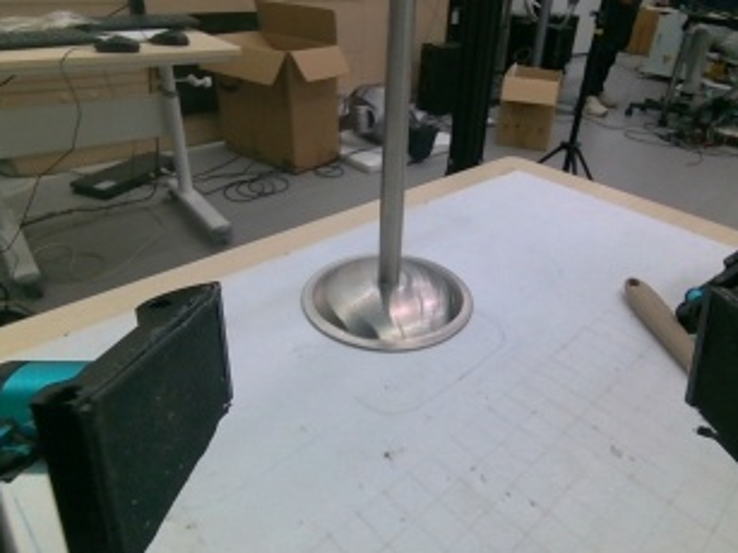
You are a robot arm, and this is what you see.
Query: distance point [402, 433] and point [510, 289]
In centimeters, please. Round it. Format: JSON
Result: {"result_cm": 20}
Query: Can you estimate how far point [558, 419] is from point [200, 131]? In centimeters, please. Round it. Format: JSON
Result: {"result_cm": 255}
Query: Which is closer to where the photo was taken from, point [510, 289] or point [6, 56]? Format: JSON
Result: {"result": "point [510, 289]"}
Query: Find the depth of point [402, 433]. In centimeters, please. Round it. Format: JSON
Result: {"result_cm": 33}
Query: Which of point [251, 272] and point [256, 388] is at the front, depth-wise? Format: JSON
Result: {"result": "point [256, 388]"}
